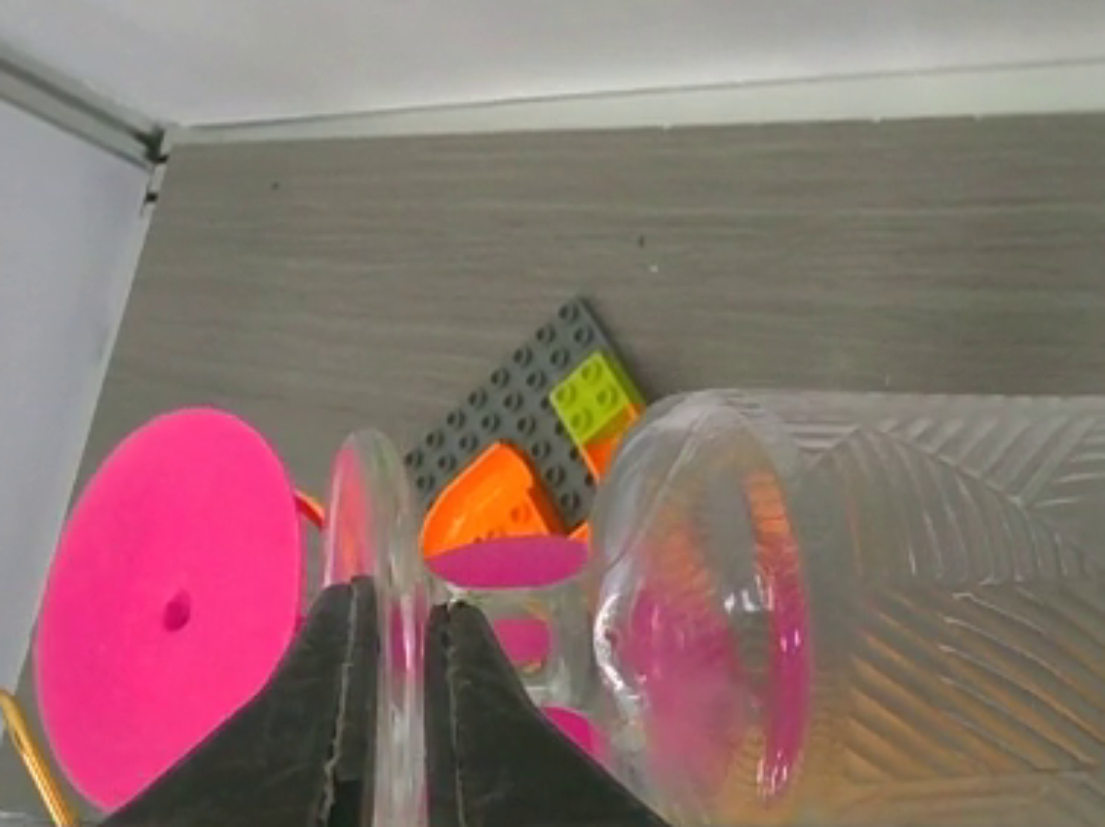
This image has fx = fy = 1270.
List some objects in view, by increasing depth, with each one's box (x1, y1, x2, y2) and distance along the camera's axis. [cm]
1. pink round disc: [35, 409, 304, 809], 23.2 cm
2. yellow-green block: [547, 351, 637, 450], 57.0 cm
3. gray perforated plate: [403, 298, 631, 529], 62.1 cm

